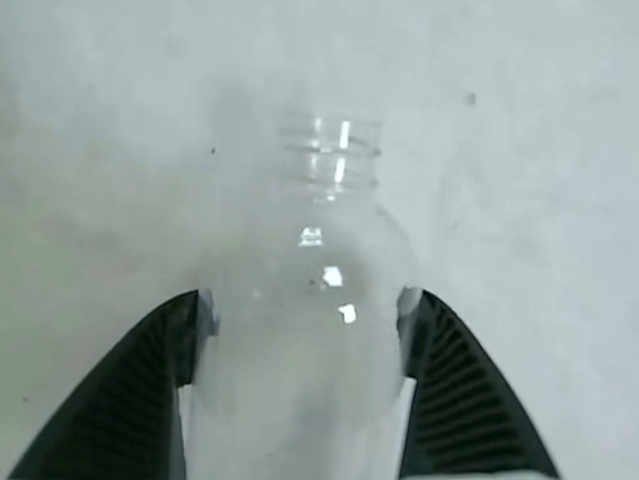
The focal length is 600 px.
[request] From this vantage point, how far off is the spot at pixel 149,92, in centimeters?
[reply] 12.6
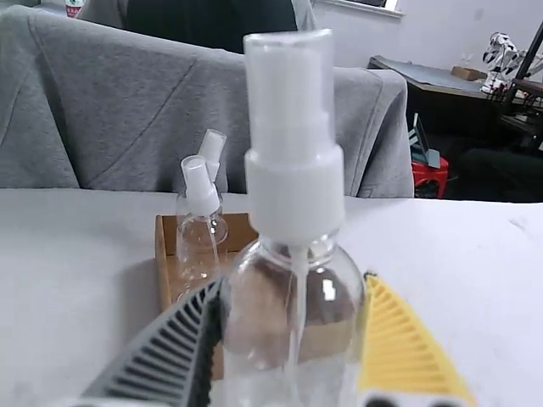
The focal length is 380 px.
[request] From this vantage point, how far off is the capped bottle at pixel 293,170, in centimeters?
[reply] 8.5
